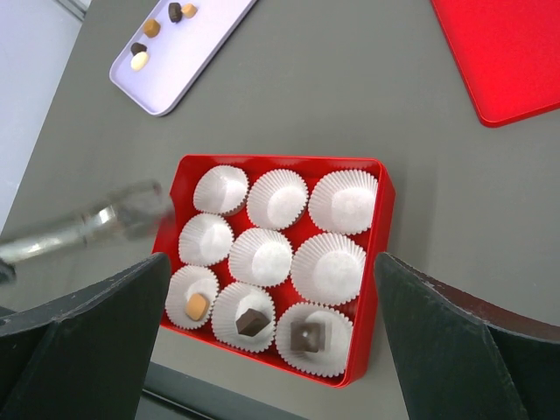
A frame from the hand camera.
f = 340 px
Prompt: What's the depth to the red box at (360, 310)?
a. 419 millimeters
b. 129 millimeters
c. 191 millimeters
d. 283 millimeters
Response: d. 283 millimeters

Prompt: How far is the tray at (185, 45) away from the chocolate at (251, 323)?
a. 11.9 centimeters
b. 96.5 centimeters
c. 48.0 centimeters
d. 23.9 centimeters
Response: c. 48.0 centimeters

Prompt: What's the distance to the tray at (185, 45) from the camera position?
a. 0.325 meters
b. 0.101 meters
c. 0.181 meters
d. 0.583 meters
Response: d. 0.583 meters

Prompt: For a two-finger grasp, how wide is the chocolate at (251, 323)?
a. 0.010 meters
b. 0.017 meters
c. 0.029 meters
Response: c. 0.029 meters

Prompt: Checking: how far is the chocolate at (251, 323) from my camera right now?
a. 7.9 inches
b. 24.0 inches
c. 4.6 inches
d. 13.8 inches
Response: d. 13.8 inches

